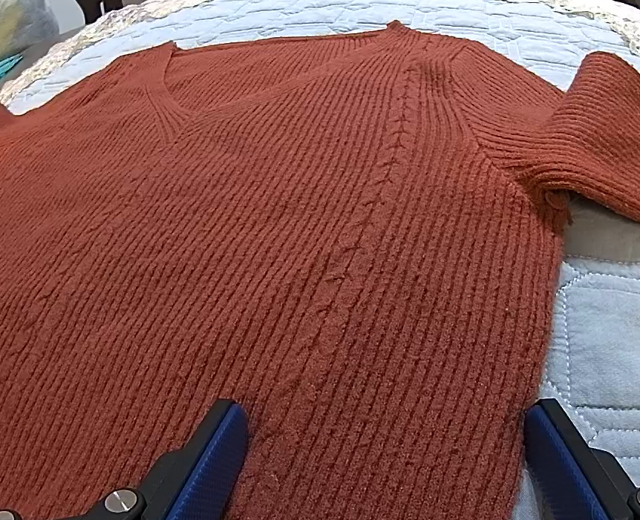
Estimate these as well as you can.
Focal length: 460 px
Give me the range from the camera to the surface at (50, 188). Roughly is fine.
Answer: 22 cm
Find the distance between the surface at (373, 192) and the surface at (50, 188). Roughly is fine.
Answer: 18 cm
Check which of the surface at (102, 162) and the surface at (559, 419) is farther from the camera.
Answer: the surface at (102, 162)
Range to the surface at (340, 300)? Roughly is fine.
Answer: 14 cm
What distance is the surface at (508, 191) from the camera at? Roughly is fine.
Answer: 15 cm
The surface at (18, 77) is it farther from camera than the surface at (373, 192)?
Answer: yes
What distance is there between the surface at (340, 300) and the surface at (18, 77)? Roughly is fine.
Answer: 62 cm
